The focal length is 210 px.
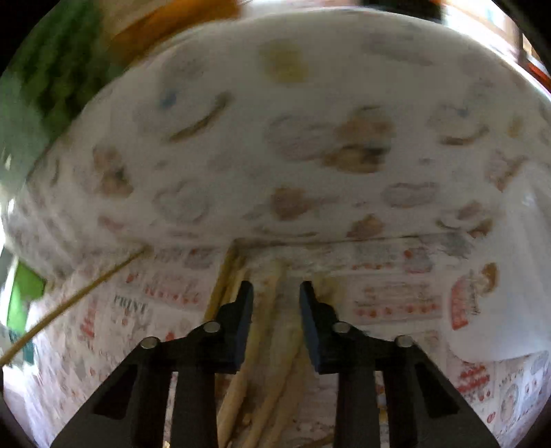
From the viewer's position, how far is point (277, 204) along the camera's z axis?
108mm

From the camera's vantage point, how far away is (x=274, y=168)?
0.291 ft

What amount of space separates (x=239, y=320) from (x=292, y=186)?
2.58 inches

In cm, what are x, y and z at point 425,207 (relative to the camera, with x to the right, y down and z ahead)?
(9.0, -1.5, 10.3)

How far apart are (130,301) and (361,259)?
19.4 centimetres

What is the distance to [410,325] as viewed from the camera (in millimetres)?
103

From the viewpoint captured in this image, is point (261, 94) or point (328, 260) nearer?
point (261, 94)

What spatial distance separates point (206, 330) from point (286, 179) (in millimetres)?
73

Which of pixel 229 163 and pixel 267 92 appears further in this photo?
pixel 229 163

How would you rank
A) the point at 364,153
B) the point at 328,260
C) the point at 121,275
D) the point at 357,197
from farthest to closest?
the point at 121,275, the point at 328,260, the point at 357,197, the point at 364,153

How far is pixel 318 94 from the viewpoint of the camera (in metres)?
0.060

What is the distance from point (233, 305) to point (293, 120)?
85 mm

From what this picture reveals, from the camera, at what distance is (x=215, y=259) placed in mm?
156

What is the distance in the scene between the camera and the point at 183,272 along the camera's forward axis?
0.157 metres

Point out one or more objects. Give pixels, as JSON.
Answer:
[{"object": "translucent plastic cup", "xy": [510, 276]}]

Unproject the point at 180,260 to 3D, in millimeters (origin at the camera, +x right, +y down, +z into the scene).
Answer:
(-79, 23, 163)

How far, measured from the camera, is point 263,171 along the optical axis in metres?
0.090

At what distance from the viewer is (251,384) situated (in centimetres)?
10.2
